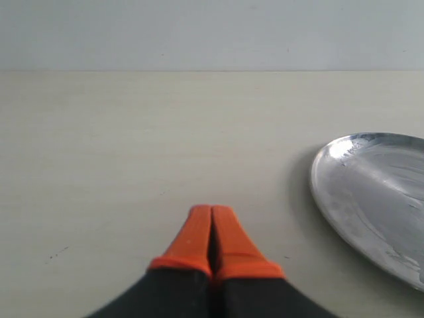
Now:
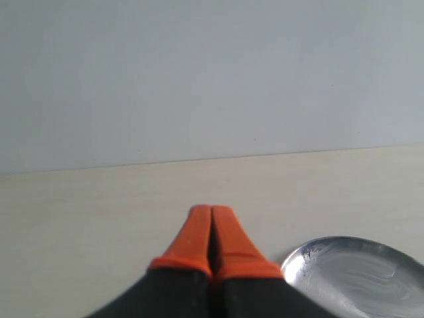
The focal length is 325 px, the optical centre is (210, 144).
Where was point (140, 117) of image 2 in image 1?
[167, 10]
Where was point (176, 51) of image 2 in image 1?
out of view
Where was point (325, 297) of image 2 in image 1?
[368, 183]
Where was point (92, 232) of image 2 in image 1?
[112, 117]
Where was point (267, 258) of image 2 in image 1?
[302, 149]
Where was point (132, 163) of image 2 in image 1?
[156, 68]
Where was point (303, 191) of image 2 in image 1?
[342, 100]
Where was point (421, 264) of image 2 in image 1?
out of view
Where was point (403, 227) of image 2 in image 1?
out of view
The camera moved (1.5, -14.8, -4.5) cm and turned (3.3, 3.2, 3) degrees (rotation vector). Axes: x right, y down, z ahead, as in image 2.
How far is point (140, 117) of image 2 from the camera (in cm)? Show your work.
Same point in image 1: (167, 10)
Lens distortion: small
Without the rotation = (167, 10) rotated by (-3.3, -3.2, -3) degrees = (143, 33)
Shift in y = 33 - 117 = -84 px
Pixels from centre = 33 - 144 = -111 px
Depth = (focal length * move down - pixels from centre * move ahead) / shift = (325 * (-14.8) - (-111) * (-4.5)) / (-84) = (-4810 - 499.5) / (-84) = -5309.5 / (-84) = 63.2 cm
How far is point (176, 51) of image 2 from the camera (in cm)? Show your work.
Same point in image 1: out of view, so can't triangulate
Depth by eye ~ 58.0 cm
